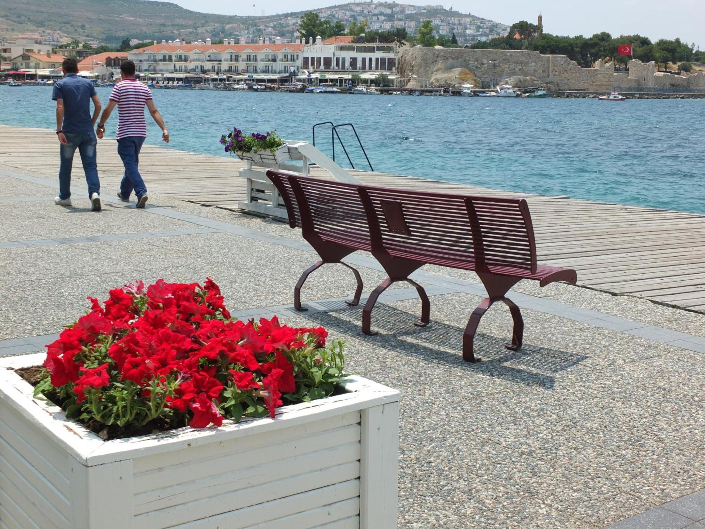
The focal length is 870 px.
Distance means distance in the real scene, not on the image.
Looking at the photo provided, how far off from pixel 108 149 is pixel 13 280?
1402 cm

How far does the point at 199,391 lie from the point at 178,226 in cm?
726

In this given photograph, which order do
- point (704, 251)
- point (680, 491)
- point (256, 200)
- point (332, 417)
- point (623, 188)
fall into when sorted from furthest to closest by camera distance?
1. point (623, 188)
2. point (256, 200)
3. point (704, 251)
4. point (680, 491)
5. point (332, 417)

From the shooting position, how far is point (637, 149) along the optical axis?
49.0 metres

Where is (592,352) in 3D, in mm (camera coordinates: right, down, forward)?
(1403, 513, 5121)

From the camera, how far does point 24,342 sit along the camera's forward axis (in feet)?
16.0

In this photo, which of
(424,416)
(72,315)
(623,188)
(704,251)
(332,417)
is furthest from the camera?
(623,188)

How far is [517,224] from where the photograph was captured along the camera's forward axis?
4777mm

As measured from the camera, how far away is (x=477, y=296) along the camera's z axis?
6.54 metres

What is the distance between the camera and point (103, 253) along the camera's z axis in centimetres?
768

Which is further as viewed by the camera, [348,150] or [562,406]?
[348,150]

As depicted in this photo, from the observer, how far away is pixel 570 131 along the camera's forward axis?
2603 inches

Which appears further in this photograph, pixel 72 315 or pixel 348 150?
pixel 348 150

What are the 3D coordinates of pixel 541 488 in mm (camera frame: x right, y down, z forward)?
(712, 844, 3289)

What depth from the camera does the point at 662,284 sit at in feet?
23.3

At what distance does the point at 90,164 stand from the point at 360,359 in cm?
656

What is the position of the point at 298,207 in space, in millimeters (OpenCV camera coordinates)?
(-393, -410, 6301)

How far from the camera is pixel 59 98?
1020 cm

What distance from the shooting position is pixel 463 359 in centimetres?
488

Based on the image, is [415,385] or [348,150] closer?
[415,385]

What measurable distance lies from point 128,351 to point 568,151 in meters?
46.0

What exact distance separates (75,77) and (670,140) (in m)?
53.5

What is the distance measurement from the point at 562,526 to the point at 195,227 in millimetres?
6882
